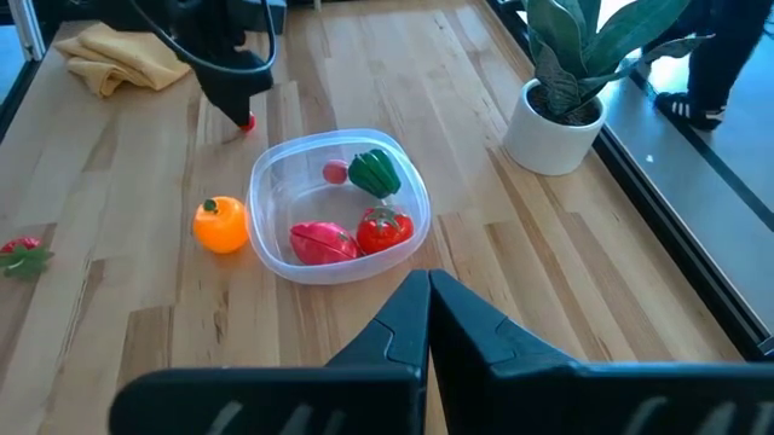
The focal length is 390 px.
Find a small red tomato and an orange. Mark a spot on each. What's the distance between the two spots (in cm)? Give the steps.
Small red tomato: pixel (385, 228), depth: about 37.9 cm
Orange: pixel (221, 213), depth: about 37.2 cm
Gap in the image plane: about 15.6 cm
Depth gap = 37.9 - 37.2 = 0.7 cm
Straight-line distance = sqrt(gap in the image plane^2 + depth gap^2) = sqrt(15.6^2 + 0.7^2) = 15.6 cm
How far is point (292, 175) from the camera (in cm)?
45.9
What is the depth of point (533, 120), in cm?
44.4
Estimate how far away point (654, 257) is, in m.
0.42
